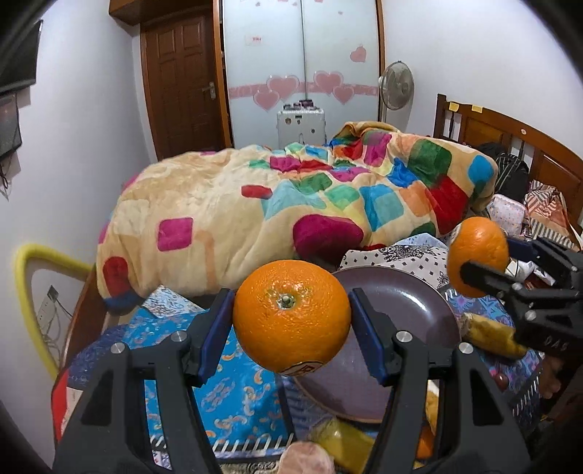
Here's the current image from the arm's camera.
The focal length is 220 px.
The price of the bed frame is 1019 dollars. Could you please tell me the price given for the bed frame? 1019 dollars
What distance is the dark purple plate at (408,303) from the camera at? Answer in a sentence. The camera is 9.5 inches from the dark purple plate at (408,303).
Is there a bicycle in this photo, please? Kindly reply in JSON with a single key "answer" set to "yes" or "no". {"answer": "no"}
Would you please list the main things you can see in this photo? I can see a colourful blanket on a bed, a round dark plate, orange pumpkin-like objects, patterned cloths, a fan, a brown door and black gripper parts.
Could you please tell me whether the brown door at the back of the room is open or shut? The brown door appears to be shut.
